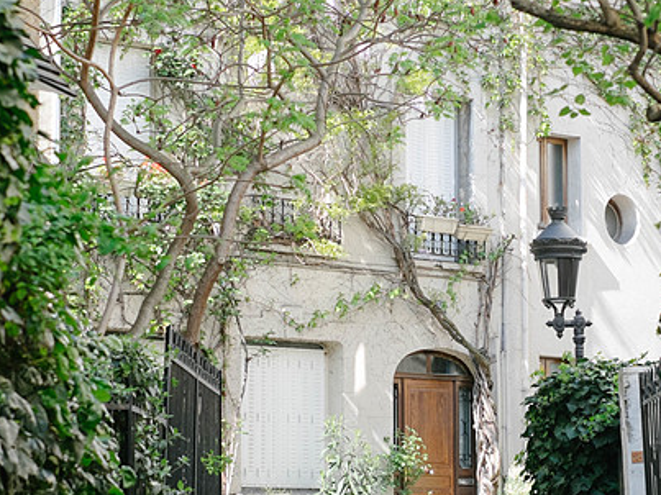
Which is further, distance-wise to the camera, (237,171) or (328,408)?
(328,408)

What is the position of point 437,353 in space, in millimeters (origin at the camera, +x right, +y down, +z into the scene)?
(1804, 1790, 28348)

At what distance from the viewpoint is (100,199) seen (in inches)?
386

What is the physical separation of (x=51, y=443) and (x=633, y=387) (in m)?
7.53

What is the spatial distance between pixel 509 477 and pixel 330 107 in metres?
6.87

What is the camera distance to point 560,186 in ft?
98.2

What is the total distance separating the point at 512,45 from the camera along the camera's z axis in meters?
22.2

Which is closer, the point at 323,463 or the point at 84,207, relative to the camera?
the point at 84,207

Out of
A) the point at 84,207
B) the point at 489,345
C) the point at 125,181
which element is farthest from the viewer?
the point at 489,345

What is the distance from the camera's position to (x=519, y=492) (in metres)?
26.1

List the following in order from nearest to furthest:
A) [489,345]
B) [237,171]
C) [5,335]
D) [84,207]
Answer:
[5,335] < [84,207] < [237,171] < [489,345]

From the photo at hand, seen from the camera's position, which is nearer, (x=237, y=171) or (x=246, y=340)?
(x=237, y=171)

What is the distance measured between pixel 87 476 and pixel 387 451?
18.9 metres

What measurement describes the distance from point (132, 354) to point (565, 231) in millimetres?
6212

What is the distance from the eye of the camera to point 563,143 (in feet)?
98.4

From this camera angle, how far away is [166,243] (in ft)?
60.9

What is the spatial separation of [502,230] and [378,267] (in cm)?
256

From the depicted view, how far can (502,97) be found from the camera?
89.2ft

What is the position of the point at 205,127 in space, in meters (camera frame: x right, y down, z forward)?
(-1.51, -1.46, 20.60)

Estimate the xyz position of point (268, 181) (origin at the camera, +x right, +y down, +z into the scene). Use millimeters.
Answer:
(-949, -1015, 25864)

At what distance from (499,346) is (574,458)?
1332 centimetres

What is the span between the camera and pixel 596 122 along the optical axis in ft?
98.7

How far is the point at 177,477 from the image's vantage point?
43.3ft
